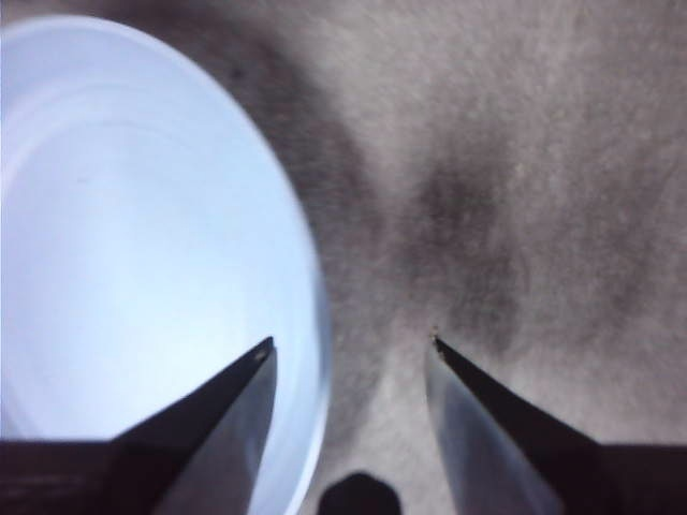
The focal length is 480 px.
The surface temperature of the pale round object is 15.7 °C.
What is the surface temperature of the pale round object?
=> 15.7 °C
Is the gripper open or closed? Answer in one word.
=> Open
Are the camera and the tabletop @ (515,161) separated by more than 2 inches? Yes or no?
=> yes
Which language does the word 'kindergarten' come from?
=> German
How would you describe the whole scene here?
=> A pale, bluish-white round object that looks like a plate or shallow dish fills much of the left side, partly cut off by the edge of the photo. It rests on a mottled grey-brown surface with darker patches. Two dark gripper jaws reach in from the bottom, one of them over the pale object, and the image is rather blurry.
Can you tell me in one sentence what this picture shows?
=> A close-up view from a gripper shows its two jaws over a mottled grey-brown surface, with a smooth, pale, round dish-like object on the left.
